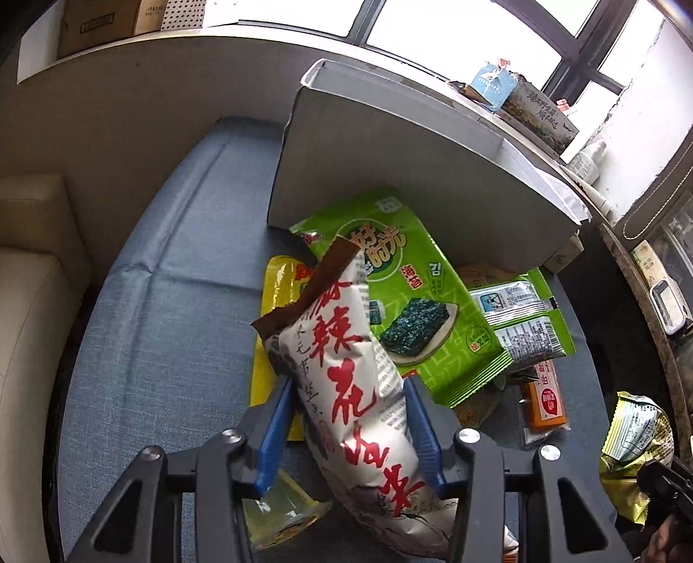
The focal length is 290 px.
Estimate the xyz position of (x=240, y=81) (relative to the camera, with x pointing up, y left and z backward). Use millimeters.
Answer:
(288, 149, -309)

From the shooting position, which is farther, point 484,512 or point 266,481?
point 266,481

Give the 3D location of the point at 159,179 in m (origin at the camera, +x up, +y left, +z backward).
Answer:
(0.190, 0.331, -0.404)

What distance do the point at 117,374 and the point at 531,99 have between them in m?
0.96

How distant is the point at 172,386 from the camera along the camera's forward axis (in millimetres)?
130

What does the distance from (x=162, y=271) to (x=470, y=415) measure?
23.2cm

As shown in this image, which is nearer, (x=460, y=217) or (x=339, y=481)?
(x=339, y=481)

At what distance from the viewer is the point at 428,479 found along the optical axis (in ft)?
0.23

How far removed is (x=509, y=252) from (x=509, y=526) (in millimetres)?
249

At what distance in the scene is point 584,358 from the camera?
0.939 ft

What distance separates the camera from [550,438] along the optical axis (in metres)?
0.19

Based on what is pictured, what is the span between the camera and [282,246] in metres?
0.22

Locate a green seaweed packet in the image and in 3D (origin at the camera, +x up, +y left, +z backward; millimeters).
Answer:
(402,284), at (-2, -32, -162)

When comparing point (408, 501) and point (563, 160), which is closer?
point (408, 501)

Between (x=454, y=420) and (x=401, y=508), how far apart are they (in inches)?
1.47

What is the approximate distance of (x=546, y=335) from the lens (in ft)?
0.55

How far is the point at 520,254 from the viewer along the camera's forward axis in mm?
250

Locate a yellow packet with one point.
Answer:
(279,285)

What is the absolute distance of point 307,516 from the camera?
0.288 ft
